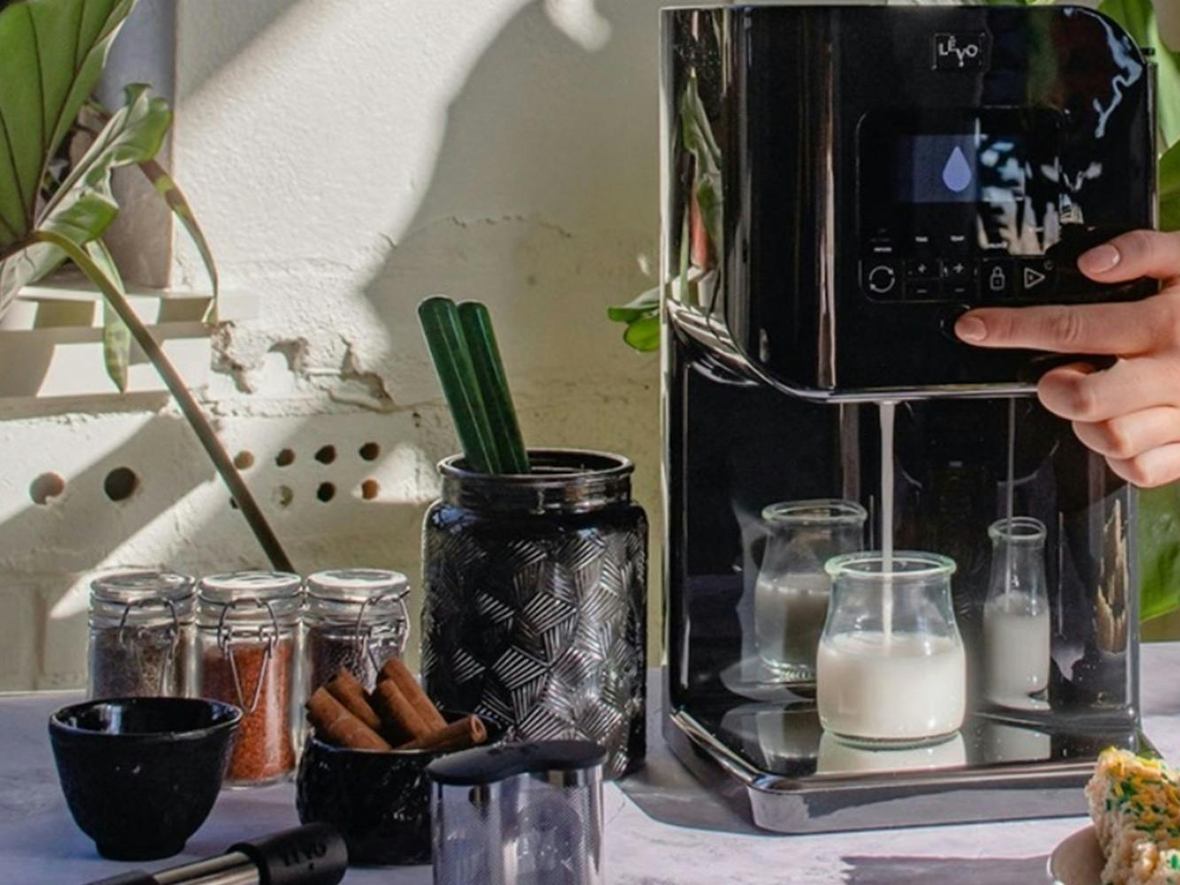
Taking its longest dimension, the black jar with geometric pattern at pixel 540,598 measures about 14 centimeters.
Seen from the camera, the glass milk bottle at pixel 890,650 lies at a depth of 130 centimeters.
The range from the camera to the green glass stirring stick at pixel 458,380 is 132 centimeters.
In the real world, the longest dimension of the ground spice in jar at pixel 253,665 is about 9 centimeters.
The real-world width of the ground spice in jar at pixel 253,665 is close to 4 centimeters.
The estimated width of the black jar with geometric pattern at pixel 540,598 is 9 centimeters.
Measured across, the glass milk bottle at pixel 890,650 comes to 6 centimeters.
